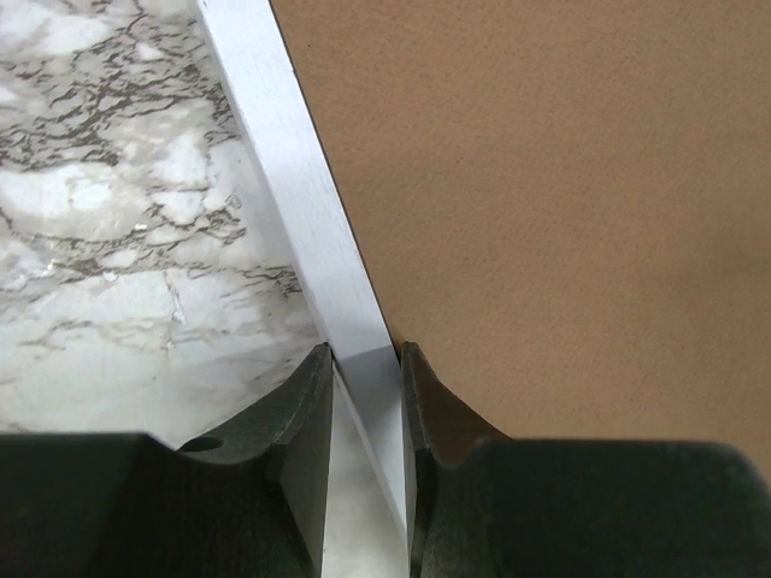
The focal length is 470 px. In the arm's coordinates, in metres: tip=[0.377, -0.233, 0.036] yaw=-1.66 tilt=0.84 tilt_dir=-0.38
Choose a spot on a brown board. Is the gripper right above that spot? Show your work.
Brown board: at (549, 165)
Where the gripper would land: (368, 354)
Gap right in the image ≈ 0.065 m
Gap up in the image ≈ 0.062 m
Image right, in the arm's axes = (cos(yaw), sin(yaw)) = (cos(-1.66), sin(-1.66)) = (-0.089, -0.996)
Image up, in the arm's axes = (-sin(yaw), cos(yaw)) = (0.996, -0.089)
Move = gap right * image right + gap up * image up = 0.065 * (-0.089, -0.996) + 0.062 * (0.996, -0.089) = (0.056, -0.070) m
Goal = tip + move = (0.377, -0.233) + (0.056, -0.070) = (0.433, -0.303) m
Distance to move = sqrt(0.056^2 + (-0.070)^2) = 0.090 m
Lined up (within 0.02 m)? 0.090 >= 0.02, so no
